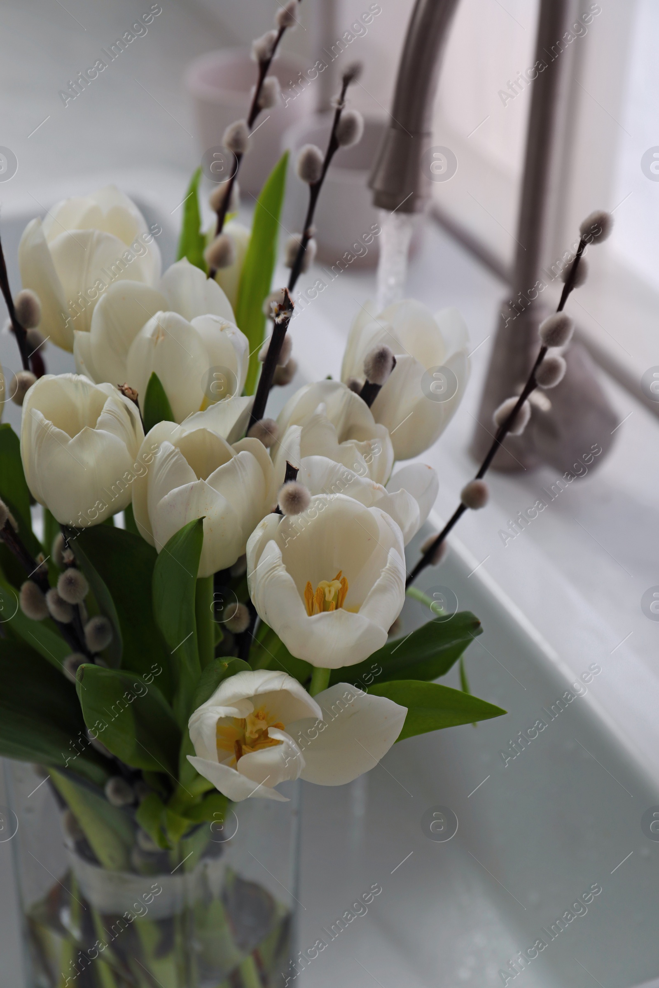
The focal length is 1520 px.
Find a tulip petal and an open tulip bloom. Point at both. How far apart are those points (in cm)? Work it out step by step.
Tulip petal: pixel (78, 448), depth: about 51.5 cm
Open tulip bloom: pixel (288, 734), depth: about 53.3 cm
Offset in the image plane: about 12.2 cm
Depth offset = 53.3 - 51.5 = 1.8 cm
Total distance = sqrt(offset in the image plane^2 + depth offset^2) = sqrt(12.2^2 + 1.8^2) = 12.3 cm
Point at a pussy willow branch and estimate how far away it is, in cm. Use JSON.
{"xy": [500, 430], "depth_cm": 58.1}
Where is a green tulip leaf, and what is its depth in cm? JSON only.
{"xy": [260, 266], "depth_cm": 67.0}
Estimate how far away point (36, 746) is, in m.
0.586
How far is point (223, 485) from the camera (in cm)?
51.6
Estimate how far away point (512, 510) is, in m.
0.956
